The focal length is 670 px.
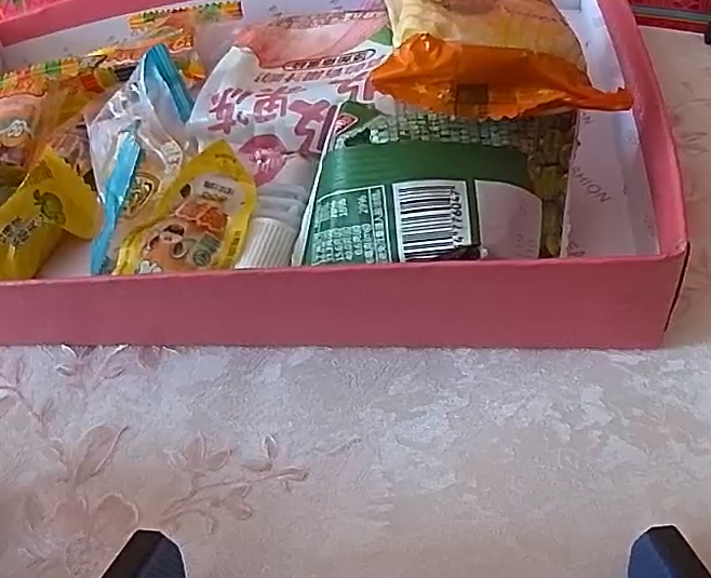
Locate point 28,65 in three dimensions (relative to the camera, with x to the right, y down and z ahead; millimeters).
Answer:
(-162, -113, 287)

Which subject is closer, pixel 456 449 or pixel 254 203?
pixel 456 449

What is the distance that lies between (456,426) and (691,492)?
0.167 ft

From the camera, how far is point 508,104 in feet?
0.411

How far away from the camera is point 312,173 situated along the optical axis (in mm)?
166

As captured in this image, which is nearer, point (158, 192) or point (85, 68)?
point (158, 192)

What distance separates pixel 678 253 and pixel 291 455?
8.8cm

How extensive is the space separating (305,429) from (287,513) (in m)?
0.020

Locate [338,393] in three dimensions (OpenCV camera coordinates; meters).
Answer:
(-0.004, 0.023, 0.145)

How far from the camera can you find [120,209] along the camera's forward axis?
16.0 centimetres

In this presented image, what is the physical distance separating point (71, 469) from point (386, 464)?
76mm

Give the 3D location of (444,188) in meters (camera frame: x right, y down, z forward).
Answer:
(0.017, -0.020, 0.130)

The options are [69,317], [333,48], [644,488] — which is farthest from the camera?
[333,48]

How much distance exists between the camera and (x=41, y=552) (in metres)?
0.131

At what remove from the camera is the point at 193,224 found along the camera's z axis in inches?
6.23

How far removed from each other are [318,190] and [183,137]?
2.23 inches

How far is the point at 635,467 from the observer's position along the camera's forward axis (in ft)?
0.399

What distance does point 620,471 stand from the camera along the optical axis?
0.122 meters

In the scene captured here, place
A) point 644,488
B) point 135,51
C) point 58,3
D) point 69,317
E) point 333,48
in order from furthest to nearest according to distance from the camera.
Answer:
1. point 58,3
2. point 135,51
3. point 333,48
4. point 69,317
5. point 644,488

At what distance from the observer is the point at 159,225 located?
16.3 centimetres

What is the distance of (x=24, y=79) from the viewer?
0.220 m

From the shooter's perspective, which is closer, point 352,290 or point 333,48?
point 352,290

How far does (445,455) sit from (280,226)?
6.6 centimetres
